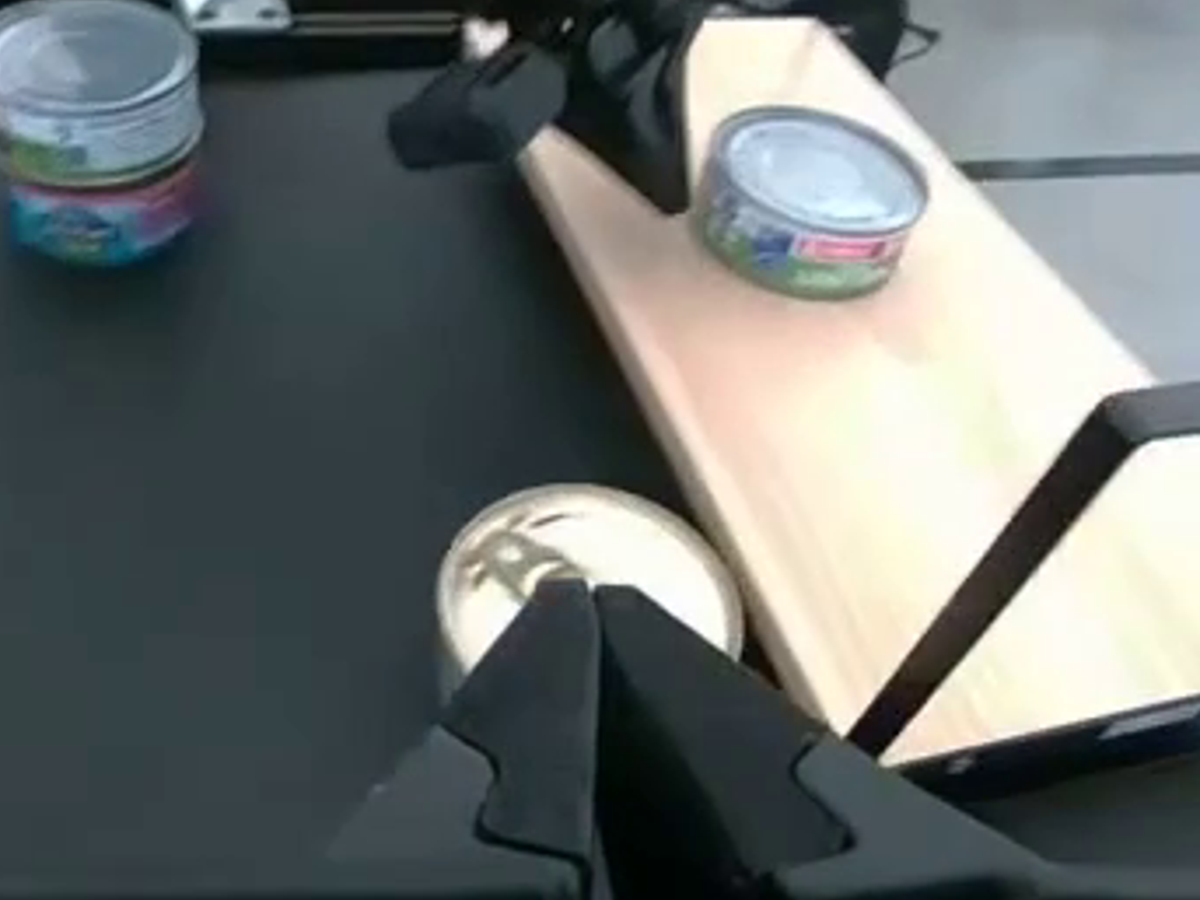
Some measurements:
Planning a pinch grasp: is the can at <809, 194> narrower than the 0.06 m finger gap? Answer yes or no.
no

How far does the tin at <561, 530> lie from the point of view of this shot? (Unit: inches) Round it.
13

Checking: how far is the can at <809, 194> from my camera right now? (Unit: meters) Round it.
0.42

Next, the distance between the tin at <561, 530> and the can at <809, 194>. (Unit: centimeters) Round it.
17

